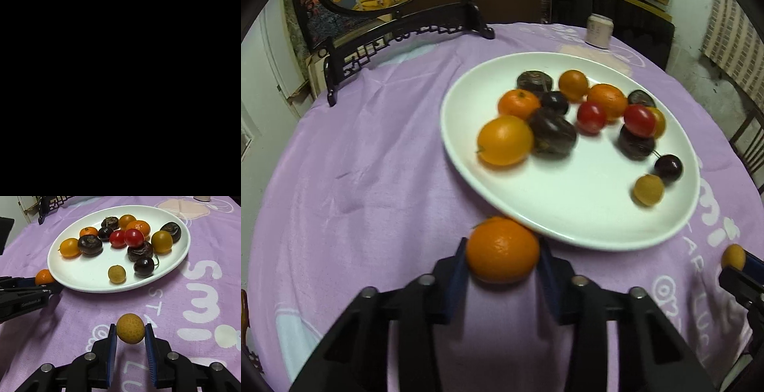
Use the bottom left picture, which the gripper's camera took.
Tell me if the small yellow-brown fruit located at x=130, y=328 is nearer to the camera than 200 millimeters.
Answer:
Yep
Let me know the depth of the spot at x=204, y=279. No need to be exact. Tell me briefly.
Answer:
187 millimeters.
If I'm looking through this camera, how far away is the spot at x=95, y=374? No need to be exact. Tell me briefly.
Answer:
It's 69 millimeters away.
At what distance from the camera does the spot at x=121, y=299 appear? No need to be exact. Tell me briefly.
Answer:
Depth: 196 millimeters.
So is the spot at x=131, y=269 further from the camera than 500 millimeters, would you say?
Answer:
Nope
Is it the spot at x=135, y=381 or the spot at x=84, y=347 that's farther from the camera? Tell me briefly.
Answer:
It would be the spot at x=84, y=347.
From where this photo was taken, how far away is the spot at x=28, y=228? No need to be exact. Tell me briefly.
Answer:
It's about 476 millimeters away.
